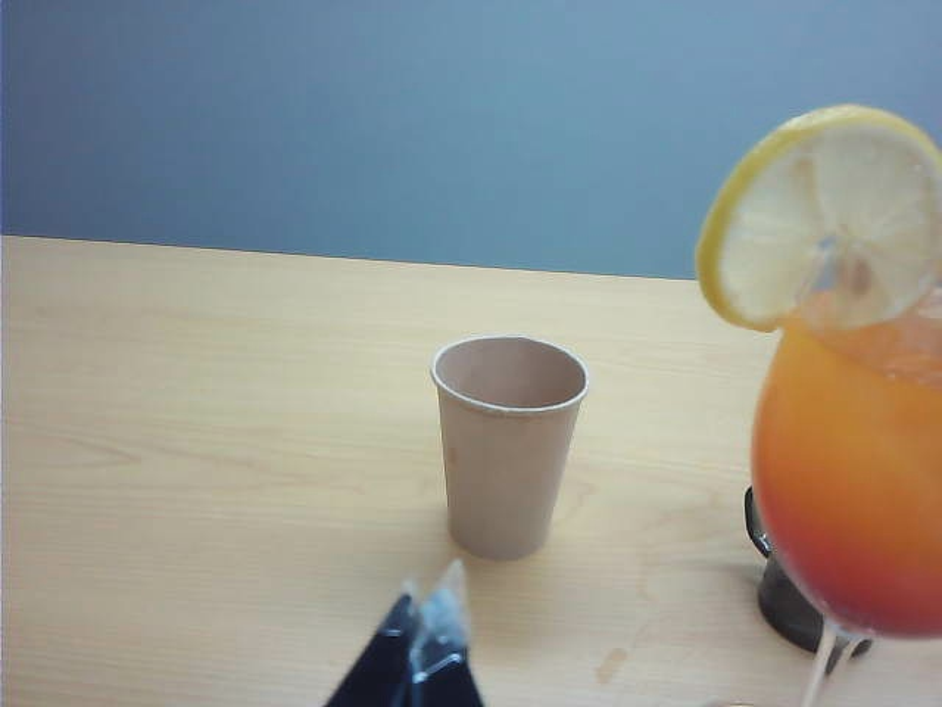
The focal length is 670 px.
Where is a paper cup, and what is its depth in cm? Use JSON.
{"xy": [511, 391], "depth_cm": 35.0}
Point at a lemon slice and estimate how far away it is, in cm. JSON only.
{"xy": [829, 206], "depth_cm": 15.1}
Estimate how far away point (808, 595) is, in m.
0.17
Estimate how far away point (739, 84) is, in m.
0.62
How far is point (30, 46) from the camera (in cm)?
64.9
